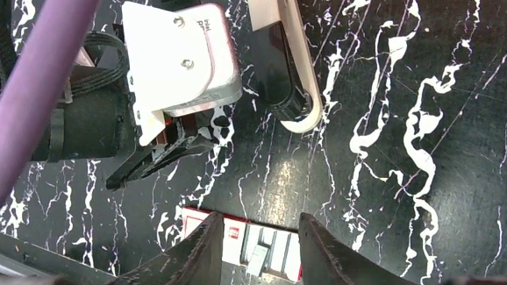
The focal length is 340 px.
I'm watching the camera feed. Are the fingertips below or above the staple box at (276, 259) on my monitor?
Above.
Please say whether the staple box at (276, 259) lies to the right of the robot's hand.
Yes.
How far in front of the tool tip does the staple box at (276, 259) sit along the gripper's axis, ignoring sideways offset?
5.7 cm.
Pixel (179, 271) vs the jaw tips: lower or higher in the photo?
Lower.
